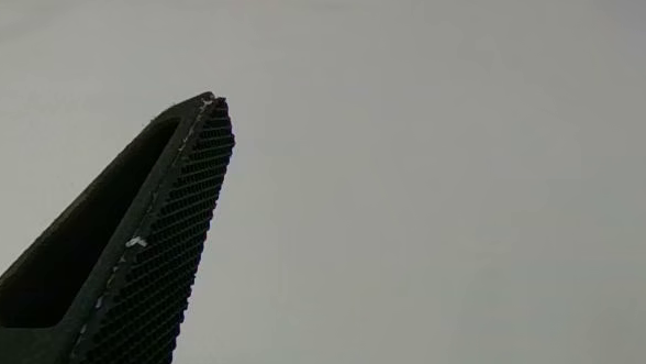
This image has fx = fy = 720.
### How far off is the spot at column 589, row 218 from whoever took this picture, in millimeters?
283 mm

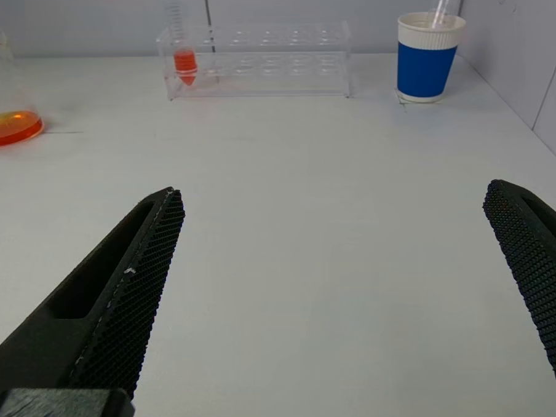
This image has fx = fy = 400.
### How far off is the spot at column 345, row 409 from whoever took this picture, in millimeters?
206 mm

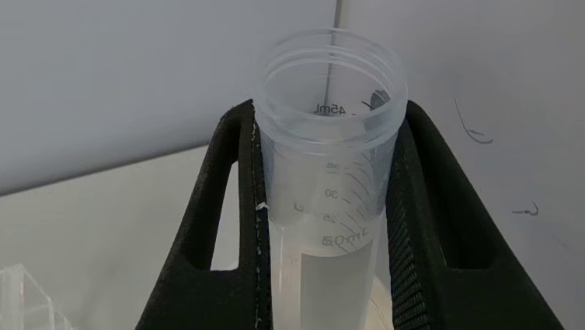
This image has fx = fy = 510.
### How far off is the spot at column 123, row 241 from whoever took this picture, in millimeters?
294 mm

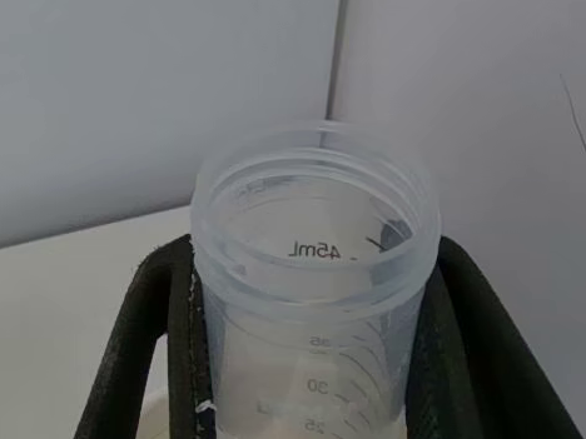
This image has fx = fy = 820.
### How far off is the spot at column 6, row 9 from whoever took this picture, in millimeters?
251 mm

